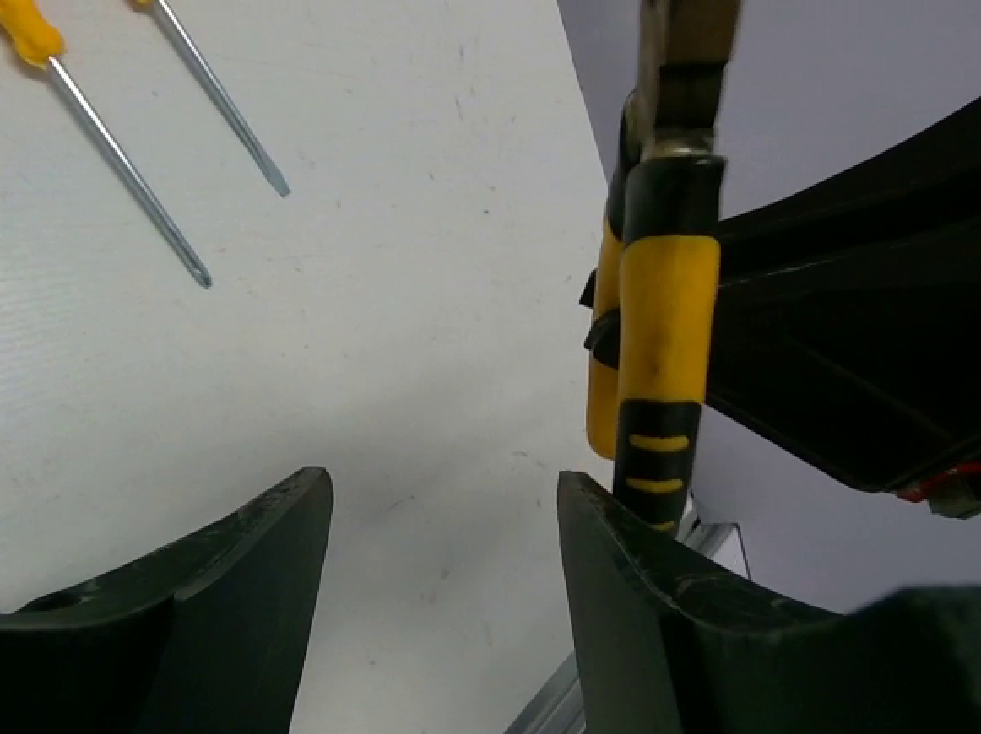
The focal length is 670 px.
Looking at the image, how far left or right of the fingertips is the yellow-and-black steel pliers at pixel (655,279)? Probably 35 mm right.
